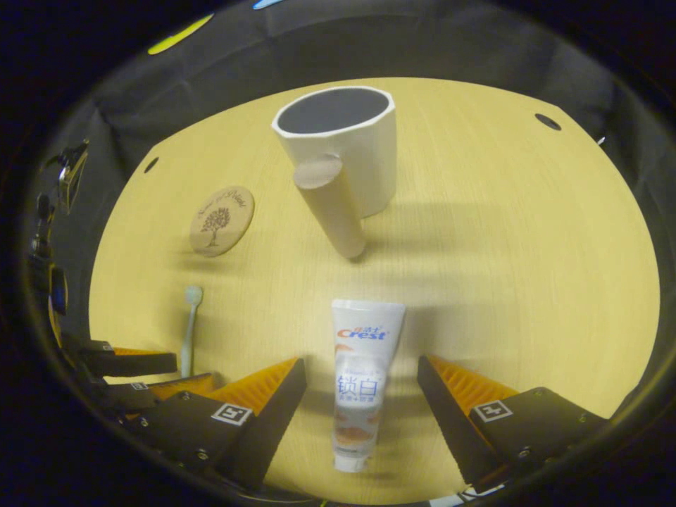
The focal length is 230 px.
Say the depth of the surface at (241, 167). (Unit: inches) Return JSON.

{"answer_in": 10.0}

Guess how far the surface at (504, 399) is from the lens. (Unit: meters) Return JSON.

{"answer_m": 0.057}

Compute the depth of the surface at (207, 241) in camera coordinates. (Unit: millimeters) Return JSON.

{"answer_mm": 213}

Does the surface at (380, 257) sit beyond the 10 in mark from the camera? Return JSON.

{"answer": false}

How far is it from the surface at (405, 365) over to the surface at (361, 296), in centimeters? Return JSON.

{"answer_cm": 6.5}

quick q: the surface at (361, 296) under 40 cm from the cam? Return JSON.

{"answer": true}

